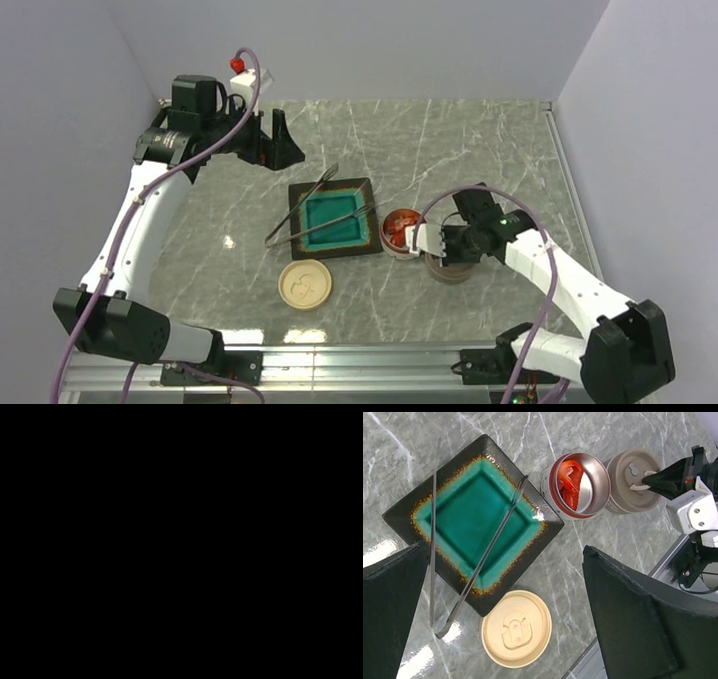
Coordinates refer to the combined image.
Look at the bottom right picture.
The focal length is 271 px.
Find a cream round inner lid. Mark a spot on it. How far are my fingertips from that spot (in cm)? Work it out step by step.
Where the fingertips would meet: pixel (504, 550), depth ≈ 14.9 cm
Cream round inner lid: pixel (516, 629), depth ≈ 43.4 cm
Ahead = object depth − fingertip depth = 43.4 − 14.9 = 28.5 cm
Right of the fingertips ≈ 0.8 cm
Down from the fingertips ≈ 16.1 cm
Total distance = √(ahead² + right² + down²) = √(28.5² + 0.8² + 16.1²) = 32.7 cm
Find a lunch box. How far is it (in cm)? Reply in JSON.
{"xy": [578, 485], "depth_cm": 48.2}
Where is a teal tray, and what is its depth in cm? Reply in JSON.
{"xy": [400, 517], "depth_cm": 37.7}
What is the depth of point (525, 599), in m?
0.44
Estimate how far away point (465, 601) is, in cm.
41.7
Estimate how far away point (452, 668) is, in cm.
39.8
